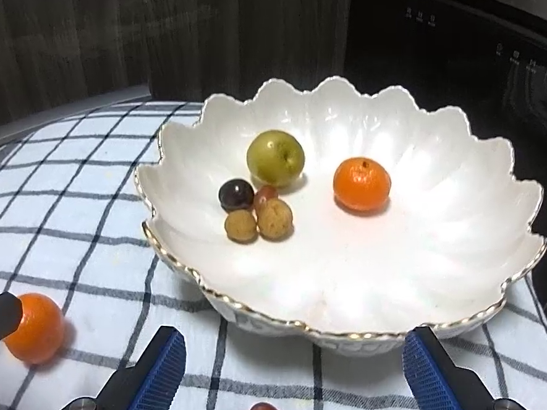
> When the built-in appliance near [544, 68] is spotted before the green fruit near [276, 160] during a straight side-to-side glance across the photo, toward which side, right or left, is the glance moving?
left
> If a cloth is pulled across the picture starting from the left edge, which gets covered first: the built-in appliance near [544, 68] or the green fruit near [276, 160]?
the green fruit
